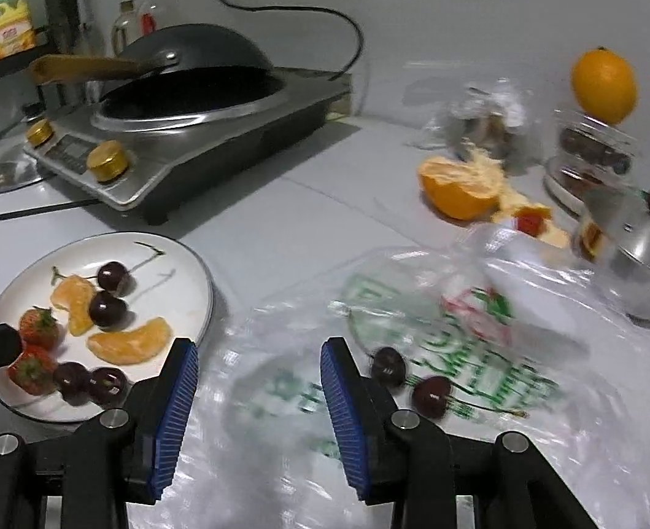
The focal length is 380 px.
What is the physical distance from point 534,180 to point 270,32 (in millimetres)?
531

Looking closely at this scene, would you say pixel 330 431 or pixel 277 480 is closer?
pixel 277 480

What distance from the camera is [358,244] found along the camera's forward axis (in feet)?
1.156

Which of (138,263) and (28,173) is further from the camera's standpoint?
(28,173)

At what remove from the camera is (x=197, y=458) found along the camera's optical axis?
0.605 feet

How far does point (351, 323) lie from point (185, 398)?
13.4 cm

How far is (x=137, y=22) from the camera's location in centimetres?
61.9

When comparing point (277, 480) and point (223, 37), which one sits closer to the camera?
point (277, 480)

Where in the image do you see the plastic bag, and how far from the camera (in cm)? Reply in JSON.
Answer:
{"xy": [541, 399], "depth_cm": 21.8}

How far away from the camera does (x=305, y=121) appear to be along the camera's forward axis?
1.608 feet

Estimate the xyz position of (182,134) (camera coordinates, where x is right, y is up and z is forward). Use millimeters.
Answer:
(-141, 132, 347)

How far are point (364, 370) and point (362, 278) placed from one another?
59mm

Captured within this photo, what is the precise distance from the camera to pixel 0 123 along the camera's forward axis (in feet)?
2.682

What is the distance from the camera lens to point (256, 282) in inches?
12.02

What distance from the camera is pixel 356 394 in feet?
0.307

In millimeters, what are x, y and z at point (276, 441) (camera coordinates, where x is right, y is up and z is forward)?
(-25, -102, 200)

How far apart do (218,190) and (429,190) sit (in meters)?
0.236

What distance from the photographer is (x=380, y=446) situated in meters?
0.076
